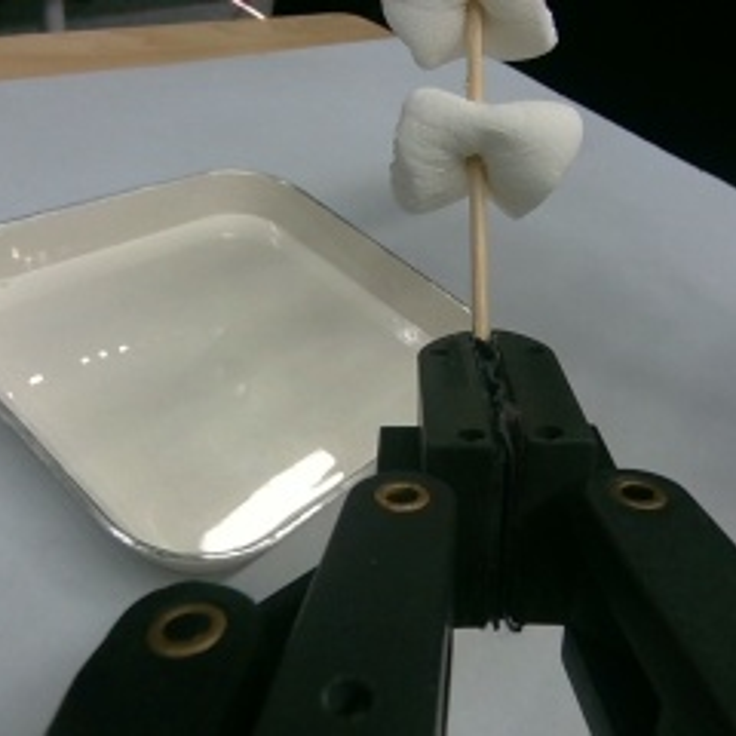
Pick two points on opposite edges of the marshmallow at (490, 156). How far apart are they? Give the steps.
True size ≈ 4.4 cm
Endpoints: (393, 146), (570, 165)
Apparent size = √((570 - 393)² + (165 - 146)²) = 178 px
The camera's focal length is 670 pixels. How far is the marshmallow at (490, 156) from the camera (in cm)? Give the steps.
Distance = focal length · true size / apparent size = 670 · 4.4 / 178 = 16.6 cm
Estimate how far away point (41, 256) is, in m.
0.236
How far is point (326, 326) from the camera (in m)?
0.255
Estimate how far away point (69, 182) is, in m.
0.282
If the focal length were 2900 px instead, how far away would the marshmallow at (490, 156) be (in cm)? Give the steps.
Distance = focal length · true size / apparent size = 2900 · 4.4 / 178 = 71.7 cm
